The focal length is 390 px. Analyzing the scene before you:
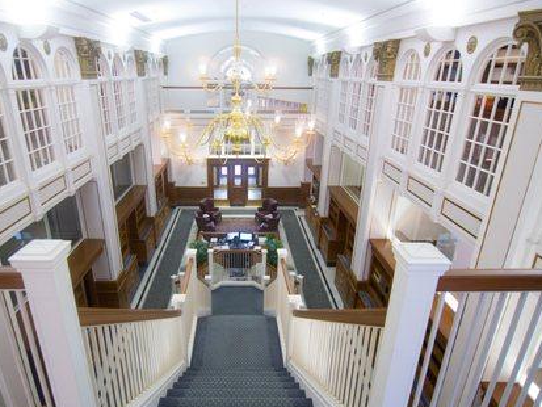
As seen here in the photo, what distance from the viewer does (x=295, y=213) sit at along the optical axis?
47.2 feet

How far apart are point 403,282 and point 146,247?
31.3ft

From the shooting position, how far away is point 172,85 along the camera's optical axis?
1413 cm

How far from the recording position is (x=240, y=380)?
15.1ft

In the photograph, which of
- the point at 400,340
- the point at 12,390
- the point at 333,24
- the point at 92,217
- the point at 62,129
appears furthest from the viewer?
the point at 333,24

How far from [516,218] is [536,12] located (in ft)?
6.02

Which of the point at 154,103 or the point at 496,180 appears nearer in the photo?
the point at 496,180

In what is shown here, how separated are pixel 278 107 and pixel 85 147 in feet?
29.8

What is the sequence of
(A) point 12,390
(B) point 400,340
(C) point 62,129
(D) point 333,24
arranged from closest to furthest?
(B) point 400,340 < (A) point 12,390 < (C) point 62,129 < (D) point 333,24

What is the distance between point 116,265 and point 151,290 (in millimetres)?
1616

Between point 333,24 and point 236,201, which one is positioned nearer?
point 333,24

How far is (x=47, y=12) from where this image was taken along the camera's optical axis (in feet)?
17.1

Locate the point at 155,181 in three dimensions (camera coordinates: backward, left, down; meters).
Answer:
(-11.99, 3.68, -0.68)

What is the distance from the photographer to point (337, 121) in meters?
10.4

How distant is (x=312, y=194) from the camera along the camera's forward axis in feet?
45.9

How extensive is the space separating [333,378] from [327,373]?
0.66ft

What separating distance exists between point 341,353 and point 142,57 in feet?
31.1

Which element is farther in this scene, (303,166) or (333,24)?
(303,166)

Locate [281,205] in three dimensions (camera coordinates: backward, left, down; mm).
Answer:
(-14976, -367, 92)

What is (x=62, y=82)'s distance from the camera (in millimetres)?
5805

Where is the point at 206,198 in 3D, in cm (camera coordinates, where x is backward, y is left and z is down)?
(-1352, 230, -15)

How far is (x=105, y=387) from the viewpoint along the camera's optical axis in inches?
95.4

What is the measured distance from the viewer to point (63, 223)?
721 centimetres
